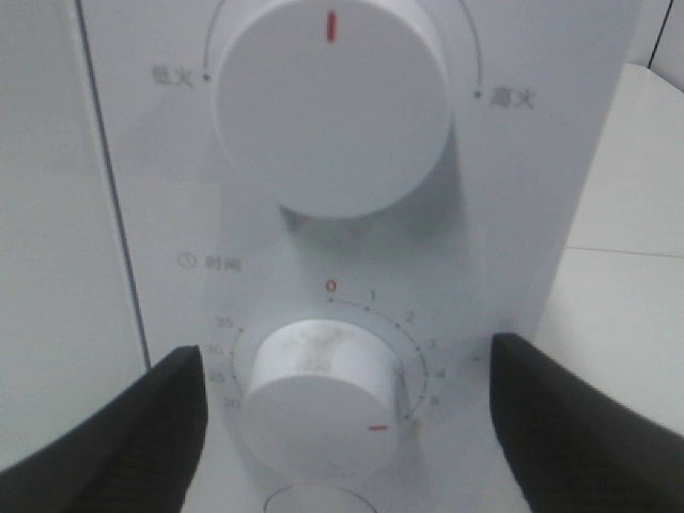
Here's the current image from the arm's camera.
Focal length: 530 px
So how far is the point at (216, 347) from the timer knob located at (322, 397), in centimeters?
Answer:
Estimated: 3.3 centimeters.
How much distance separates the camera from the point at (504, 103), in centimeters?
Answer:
Estimated at 9.5 centimeters.
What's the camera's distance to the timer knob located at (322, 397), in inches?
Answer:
Estimated at 4.5 inches.
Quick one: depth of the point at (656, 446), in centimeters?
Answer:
It's 7.3 centimeters away.
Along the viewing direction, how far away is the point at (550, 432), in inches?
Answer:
It's 3.6 inches away.
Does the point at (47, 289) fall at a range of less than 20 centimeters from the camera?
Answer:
yes
